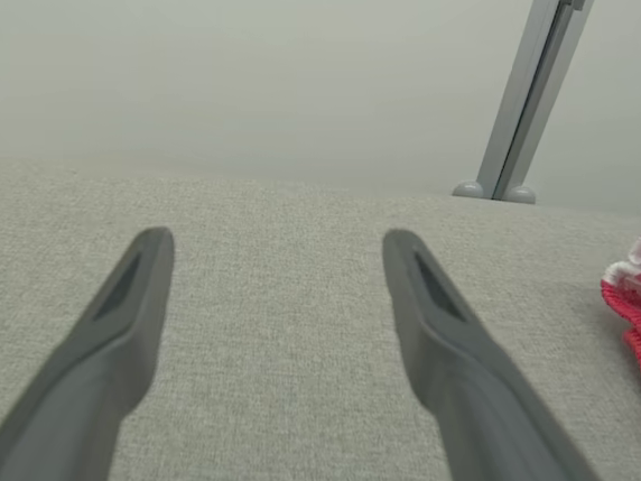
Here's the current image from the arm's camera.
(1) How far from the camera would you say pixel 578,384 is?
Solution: approx. 26.0 centimeters
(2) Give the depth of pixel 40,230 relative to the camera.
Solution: approx. 31.8 centimeters
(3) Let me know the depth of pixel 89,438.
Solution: approx. 6.7 centimeters
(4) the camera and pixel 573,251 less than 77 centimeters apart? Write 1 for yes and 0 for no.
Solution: 1
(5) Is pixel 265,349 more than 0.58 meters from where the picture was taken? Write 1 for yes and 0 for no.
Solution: 0
